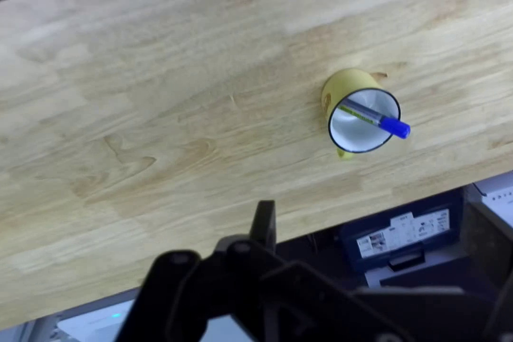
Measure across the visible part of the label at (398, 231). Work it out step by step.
Actual size: about 29.4 cm
Edges: (358, 245), (448, 215)
Size in the image = sqrt((448 - 358)^2 + (245 - 215)^2) = 95 px
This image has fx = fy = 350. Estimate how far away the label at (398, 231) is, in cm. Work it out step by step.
Depth = focal length * actual size / size in the image = 350 * 29.4 / 95 = 108.3 cm
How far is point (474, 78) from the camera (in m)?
0.540
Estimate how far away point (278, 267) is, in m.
0.098
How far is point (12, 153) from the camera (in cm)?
49.5
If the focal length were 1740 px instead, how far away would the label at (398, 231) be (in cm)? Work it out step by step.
Depth = focal length * actual size / size in the image = 1740 * 29.4 / 95 = 538.5 cm
